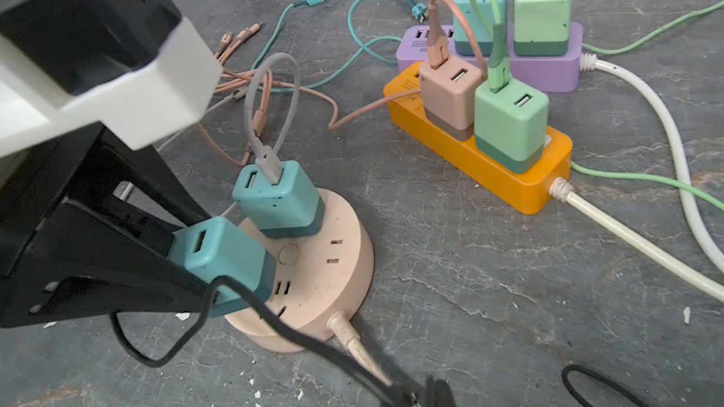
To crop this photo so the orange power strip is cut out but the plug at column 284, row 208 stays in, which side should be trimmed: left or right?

Right

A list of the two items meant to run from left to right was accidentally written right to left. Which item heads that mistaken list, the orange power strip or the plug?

The orange power strip

